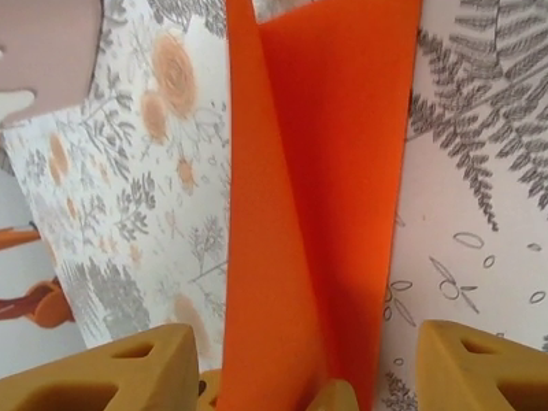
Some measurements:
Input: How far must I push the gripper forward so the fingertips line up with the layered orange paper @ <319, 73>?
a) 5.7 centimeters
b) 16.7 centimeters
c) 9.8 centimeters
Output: c
